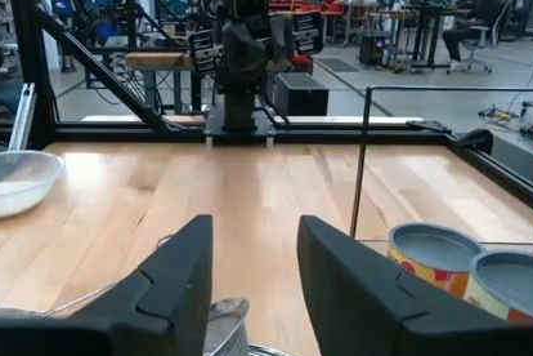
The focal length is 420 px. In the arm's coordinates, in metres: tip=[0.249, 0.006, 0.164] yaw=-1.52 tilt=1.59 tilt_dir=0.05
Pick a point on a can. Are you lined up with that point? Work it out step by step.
Can: at (531, 290)
Where the gripper would land if lowered straight down: below the image
Offset right in the image ~ 0.157 m
Offset up in the image ~ 0.093 m
Image right, in the arm's axes = (cos(yaw), sin(yaw)) = (cos(-1.52), sin(-1.52)) = (0.051, -0.999)
Image up, in the arm's axes = (-sin(yaw), cos(yaw)) = (0.999, 0.051)
Move = offset right * image right + offset up * image up = 0.157 * (0.051, -0.999) + 0.093 * (0.999, 0.051) = (0.101, -0.152) m
New position = tip + move = (0.249, 0.006) + (0.101, -0.152) = (0.350, -0.146) m
Distance to move = sqrt(0.101**2 + (-0.152)**2) = 0.182 m
Lined up (within 0.02 m)? 0.182 >= 0.02, so no
